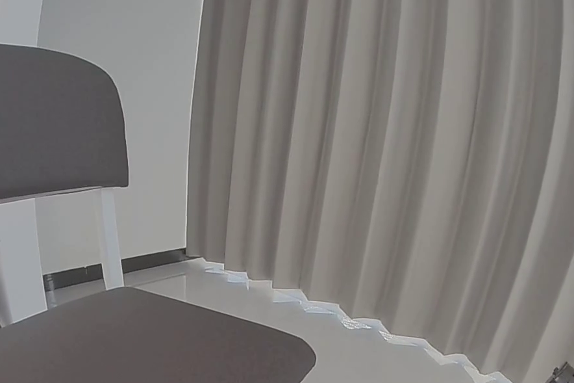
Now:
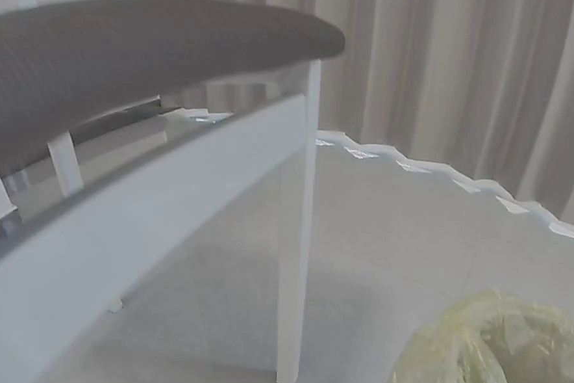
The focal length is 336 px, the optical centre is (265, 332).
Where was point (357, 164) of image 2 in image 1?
[347, 335]
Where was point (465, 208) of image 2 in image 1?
[435, 382]
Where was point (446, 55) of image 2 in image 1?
[426, 249]
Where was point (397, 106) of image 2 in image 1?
[384, 287]
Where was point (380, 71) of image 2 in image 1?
[371, 259]
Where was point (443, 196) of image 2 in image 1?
[416, 370]
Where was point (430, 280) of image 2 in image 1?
out of view
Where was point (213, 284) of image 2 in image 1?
out of view
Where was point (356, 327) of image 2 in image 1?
out of view
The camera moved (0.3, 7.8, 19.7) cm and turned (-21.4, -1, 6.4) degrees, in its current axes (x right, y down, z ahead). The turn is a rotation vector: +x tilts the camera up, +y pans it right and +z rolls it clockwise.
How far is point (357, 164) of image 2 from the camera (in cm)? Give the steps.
Match in image 1: (347, 335)
Lens distortion: too large to triangulate
Depth ≈ 122.9 cm
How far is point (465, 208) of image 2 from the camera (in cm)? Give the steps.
Match in image 1: (435, 382)
Lens distortion: too large to triangulate
Depth ≈ 99.4 cm
